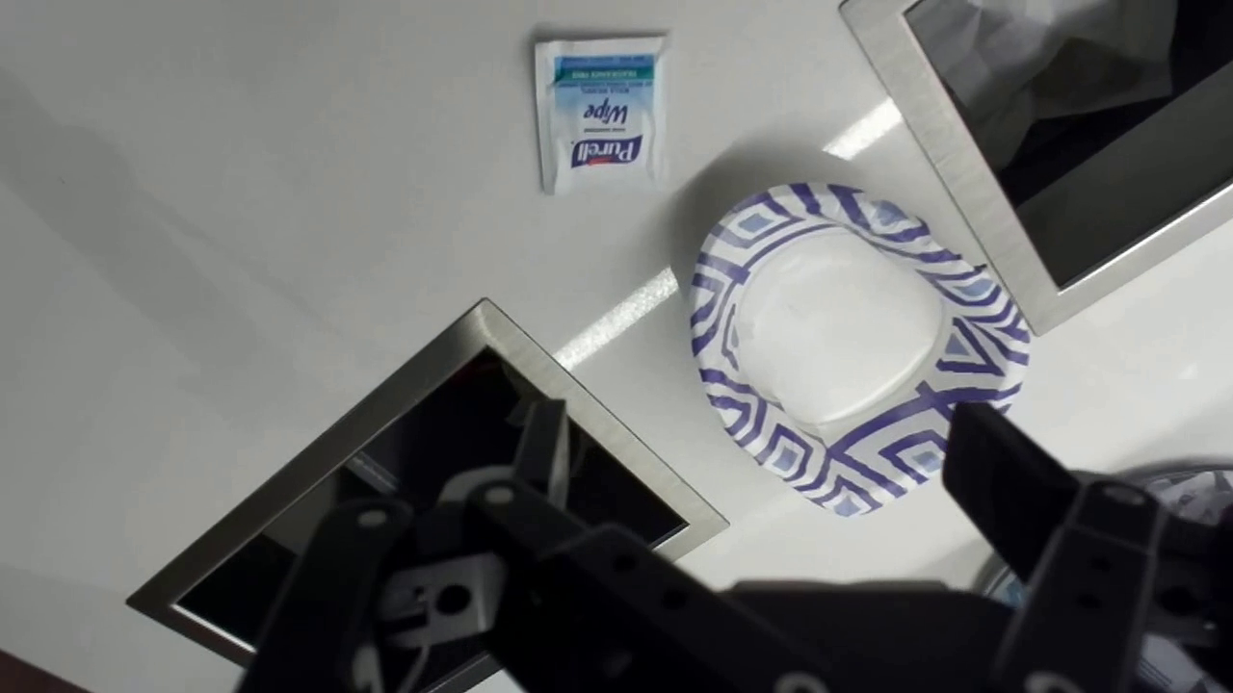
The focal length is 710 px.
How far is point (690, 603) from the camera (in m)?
0.083
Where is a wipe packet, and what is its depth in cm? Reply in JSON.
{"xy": [606, 111], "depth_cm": 27.5}
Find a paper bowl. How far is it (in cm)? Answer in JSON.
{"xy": [838, 328], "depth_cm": 33.2}
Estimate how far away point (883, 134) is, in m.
0.287
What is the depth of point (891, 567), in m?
0.420
